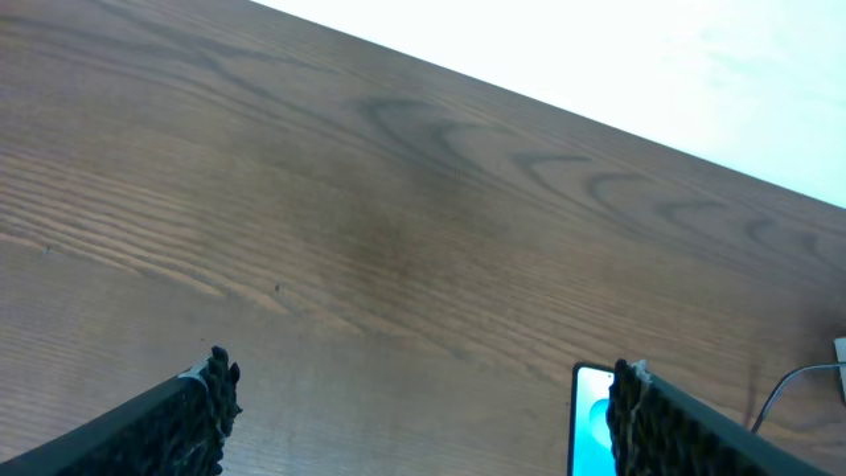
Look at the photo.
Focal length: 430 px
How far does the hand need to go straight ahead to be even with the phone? 20.6 centimeters.
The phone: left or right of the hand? Right.
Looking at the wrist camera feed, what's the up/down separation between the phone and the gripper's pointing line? Down 29.9 centimeters.
